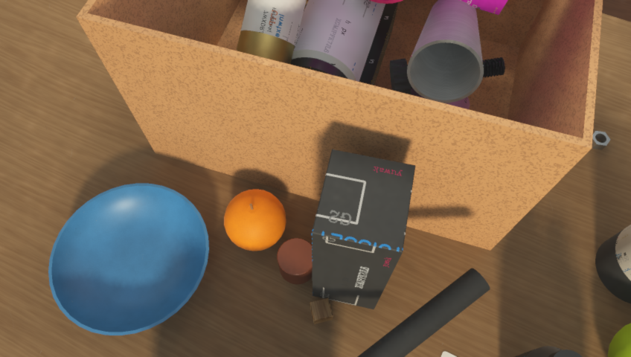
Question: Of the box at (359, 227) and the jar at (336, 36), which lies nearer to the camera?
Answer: box

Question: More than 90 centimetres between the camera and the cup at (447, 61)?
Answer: No

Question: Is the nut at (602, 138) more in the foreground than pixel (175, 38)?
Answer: No

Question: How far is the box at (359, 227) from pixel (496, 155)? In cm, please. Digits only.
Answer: 13

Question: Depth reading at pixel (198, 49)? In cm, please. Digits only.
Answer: 38

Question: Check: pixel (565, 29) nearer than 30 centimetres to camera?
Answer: No

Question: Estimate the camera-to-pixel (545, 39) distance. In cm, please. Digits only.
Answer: 53

